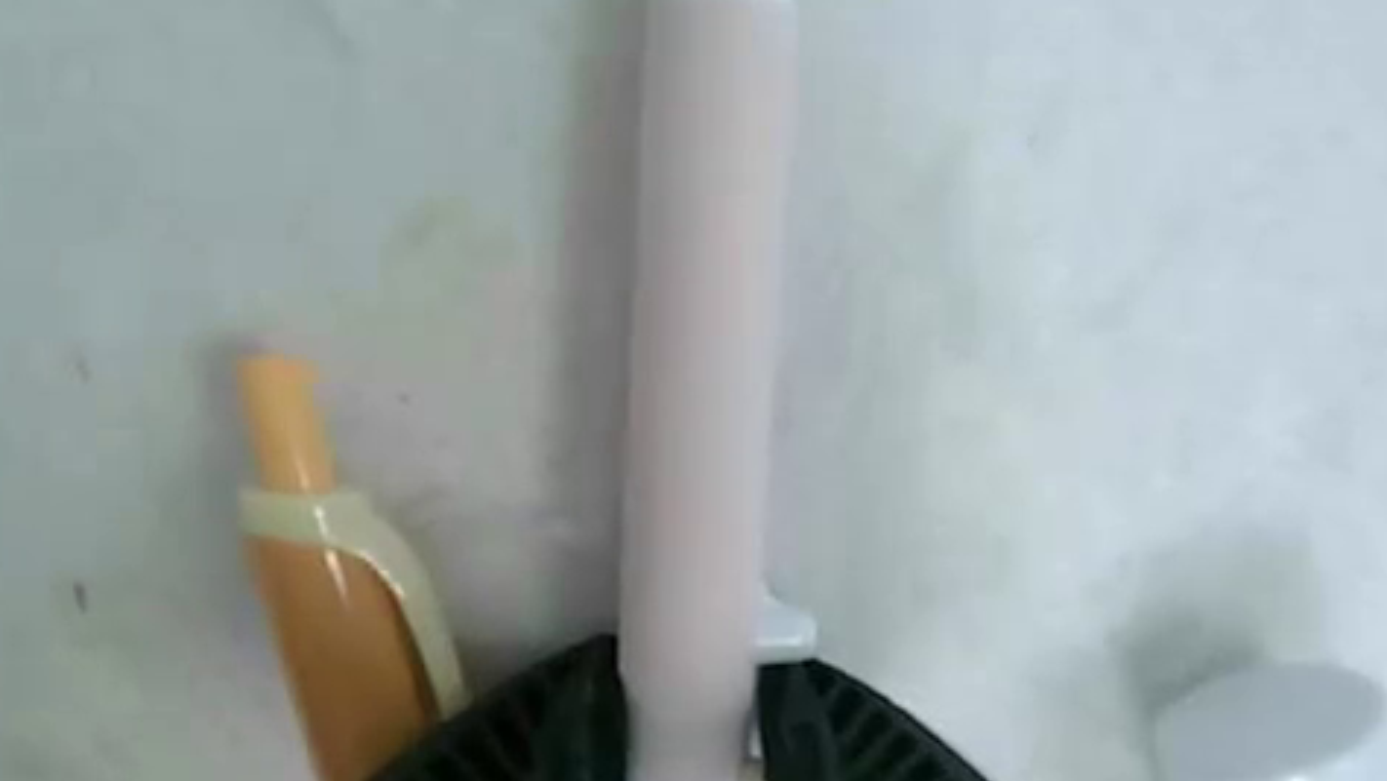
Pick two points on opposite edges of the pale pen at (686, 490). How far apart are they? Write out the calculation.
Real size ≈ 1.2 cm
Edges: (625, 487), (765, 494)
Size in the image = √((765 - 625)² + (494 - 487)²) = 140 px
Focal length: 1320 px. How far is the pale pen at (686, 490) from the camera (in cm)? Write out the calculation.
Depth = focal length · real size / size in the image = 1320 · 1.2 / 140 = 11.3 cm
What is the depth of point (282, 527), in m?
0.106
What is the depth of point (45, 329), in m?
0.108
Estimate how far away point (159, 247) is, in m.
0.107
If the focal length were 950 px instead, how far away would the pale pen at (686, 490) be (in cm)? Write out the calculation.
Depth = focal length · real size / size in the image = 950 · 1.2 / 140 = 8.1 cm
